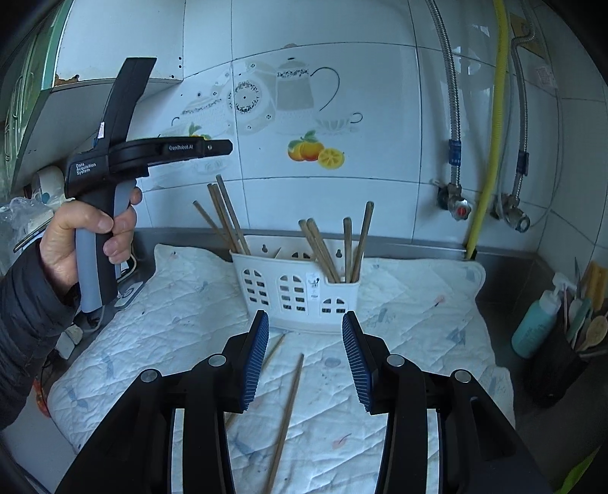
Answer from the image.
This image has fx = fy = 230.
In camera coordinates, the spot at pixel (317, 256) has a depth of 0.268 m.
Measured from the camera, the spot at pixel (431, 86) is 0.261 m away.
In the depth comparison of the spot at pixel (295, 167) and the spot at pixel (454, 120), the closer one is the spot at pixel (454, 120).
